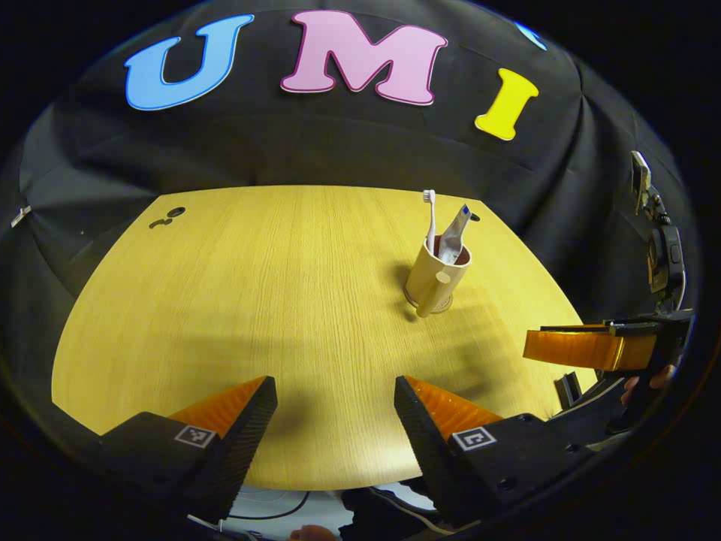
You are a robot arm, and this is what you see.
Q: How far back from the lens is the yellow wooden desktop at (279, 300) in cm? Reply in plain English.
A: Looking through the camera, the yellow wooden desktop at (279, 300) is about 35.0 cm away.
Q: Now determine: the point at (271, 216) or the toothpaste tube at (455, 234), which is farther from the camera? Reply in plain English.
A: For the point at (271, 216) versus the toothpaste tube at (455, 234), the deeper object is the point at (271, 216).
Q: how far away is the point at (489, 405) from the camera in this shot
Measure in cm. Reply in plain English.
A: From where the picture was taken, the point at (489, 405) is about 26.3 cm away.
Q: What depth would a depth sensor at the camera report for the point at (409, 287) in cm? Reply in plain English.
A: In this image, the depth of the point at (409, 287) is roughly 39.1 cm.
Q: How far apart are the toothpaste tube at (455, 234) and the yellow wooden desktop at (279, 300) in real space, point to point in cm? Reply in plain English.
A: Taking depth into account, the toothpaste tube at (455, 234) and the yellow wooden desktop at (279, 300) are 29.3 cm apart.
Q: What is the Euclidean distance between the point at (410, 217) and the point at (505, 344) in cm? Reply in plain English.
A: Going straight from the point at (410, 217) to the point at (505, 344) covers 40.6 cm.
